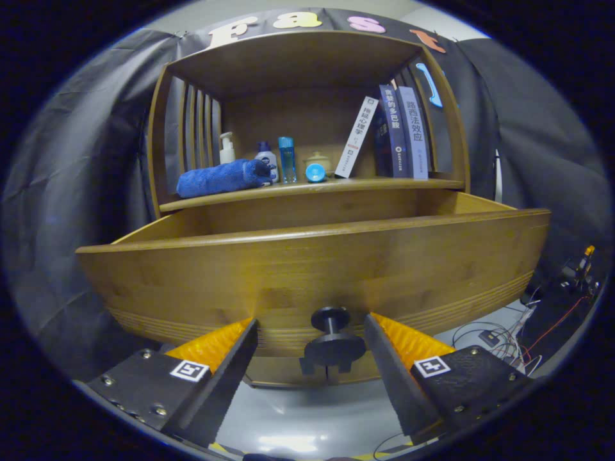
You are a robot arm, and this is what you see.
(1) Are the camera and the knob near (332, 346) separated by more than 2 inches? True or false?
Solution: True.
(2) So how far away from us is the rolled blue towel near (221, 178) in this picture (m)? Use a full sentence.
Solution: The range from the camera to the rolled blue towel near (221, 178) is 0.332 meters.
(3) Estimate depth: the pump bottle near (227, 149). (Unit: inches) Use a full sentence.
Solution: The pump bottle near (227, 149) appears at a camera distance of 19.7 inches.
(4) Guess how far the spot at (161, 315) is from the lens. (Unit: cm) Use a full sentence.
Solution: Relative to the camera, the spot at (161, 315) sits at a depth of 14.0 centimeters.
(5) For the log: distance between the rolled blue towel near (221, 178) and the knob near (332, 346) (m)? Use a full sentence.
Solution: The 3D distance between the rolled blue towel near (221, 178) and the knob near (332, 346) comes to 0.333 meters.
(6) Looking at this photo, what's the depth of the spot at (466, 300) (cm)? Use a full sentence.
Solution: From the viewpoint of this photo, the spot at (466, 300) is 13.6 centimeters away.
